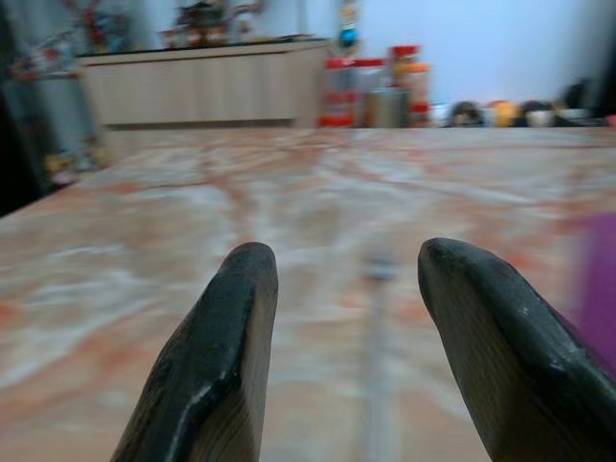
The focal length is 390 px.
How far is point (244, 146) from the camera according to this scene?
2.599ft

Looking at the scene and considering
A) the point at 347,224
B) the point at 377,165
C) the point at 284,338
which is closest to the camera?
the point at 284,338

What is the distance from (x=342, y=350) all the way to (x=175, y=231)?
25.0 cm

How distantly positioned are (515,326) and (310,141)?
2.504 feet

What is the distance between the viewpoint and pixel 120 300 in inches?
12.20

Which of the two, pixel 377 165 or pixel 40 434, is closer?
pixel 40 434

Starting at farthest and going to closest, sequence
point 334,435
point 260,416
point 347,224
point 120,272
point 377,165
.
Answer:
point 377,165 > point 347,224 > point 120,272 > point 334,435 > point 260,416

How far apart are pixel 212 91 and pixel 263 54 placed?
0.167 meters

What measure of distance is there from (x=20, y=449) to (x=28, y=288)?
176mm

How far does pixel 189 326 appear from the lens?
0.214 feet

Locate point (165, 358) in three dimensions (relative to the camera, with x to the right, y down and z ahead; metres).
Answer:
(-0.023, 0.022, 0.062)

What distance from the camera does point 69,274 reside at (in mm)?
349

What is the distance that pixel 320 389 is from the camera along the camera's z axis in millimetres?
221

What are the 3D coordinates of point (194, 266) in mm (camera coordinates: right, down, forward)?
(-104, 39, 352)

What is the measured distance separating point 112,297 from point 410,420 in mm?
245

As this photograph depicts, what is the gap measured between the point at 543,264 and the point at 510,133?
0.632m

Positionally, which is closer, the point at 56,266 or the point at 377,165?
the point at 56,266

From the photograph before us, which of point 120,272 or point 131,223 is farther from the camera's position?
point 131,223

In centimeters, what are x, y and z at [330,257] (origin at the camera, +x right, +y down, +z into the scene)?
(2.0, 3.1, 35.2)

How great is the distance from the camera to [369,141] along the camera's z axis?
0.800 metres

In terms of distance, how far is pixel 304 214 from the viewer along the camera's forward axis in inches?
17.41

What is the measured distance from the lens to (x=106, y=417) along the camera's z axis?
0.212m

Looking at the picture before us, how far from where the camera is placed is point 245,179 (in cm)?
55.9
